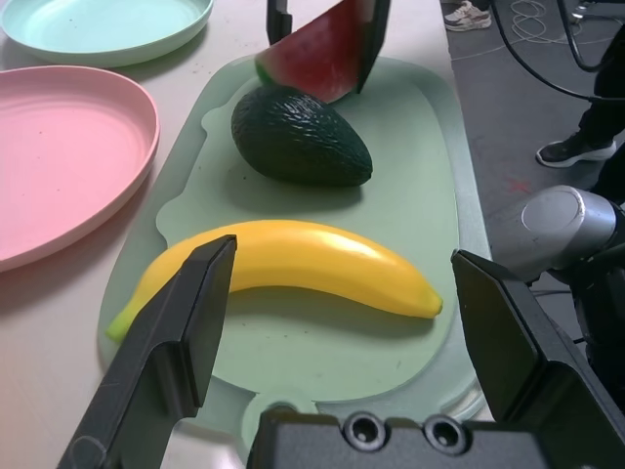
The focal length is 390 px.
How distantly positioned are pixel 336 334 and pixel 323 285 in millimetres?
27

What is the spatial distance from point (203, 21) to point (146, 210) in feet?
0.649

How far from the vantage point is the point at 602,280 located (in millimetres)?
332

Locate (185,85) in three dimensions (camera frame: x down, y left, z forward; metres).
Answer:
(-0.121, 0.102, 0.308)

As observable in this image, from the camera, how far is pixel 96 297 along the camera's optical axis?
201 millimetres

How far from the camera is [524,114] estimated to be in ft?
4.750

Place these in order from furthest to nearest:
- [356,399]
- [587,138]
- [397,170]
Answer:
[587,138] > [397,170] > [356,399]

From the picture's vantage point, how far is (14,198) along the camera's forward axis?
23.8 cm

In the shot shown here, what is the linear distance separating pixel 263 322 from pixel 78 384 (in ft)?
0.289

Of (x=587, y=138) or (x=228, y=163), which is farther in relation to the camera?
(x=587, y=138)

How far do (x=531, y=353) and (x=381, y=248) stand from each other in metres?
0.103

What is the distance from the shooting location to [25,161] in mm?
257

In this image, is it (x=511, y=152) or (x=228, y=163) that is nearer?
(x=228, y=163)

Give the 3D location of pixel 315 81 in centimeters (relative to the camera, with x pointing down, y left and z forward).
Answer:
(-10.3, -0.3, 25.6)

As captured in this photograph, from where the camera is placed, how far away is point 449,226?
0.729ft

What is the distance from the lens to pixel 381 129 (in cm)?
27.2

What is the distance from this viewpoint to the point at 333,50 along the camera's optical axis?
251mm

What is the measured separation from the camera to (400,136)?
268 millimetres

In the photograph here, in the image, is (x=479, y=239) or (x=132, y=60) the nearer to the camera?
(x=479, y=239)

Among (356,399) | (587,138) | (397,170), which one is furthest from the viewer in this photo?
(587,138)

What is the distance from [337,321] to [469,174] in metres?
0.135

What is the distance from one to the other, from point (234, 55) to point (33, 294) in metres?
0.242

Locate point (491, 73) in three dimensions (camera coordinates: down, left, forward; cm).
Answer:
(-69.0, -76.0, 161.8)
